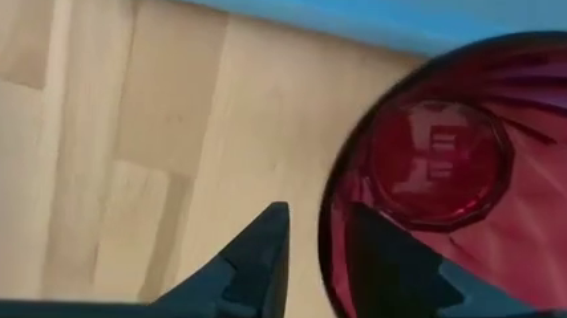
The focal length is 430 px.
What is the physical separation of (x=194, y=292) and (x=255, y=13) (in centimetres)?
14.8

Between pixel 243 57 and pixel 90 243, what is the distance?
0.134 m

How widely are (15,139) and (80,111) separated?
4.5cm

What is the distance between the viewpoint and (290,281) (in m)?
0.223

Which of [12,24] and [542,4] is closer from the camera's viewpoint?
[542,4]

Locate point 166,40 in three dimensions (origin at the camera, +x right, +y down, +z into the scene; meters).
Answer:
(-0.059, -0.060, 0.213)

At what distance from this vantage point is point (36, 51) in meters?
0.225

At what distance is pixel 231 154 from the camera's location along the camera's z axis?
21.7cm

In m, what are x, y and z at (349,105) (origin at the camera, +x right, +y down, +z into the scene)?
(0.031, -0.026, 0.204)

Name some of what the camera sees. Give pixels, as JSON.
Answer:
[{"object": "cup", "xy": [511, 187]}]

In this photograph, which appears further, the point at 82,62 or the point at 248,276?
the point at 82,62

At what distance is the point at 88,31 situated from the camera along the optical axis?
0.219 metres

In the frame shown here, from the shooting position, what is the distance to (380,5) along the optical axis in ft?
0.626

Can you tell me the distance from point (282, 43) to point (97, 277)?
16.5 centimetres

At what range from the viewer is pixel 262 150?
8.42 inches

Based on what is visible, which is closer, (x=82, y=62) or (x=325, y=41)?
(x=325, y=41)

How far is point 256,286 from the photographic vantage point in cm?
6.4

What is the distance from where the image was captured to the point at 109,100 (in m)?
0.223
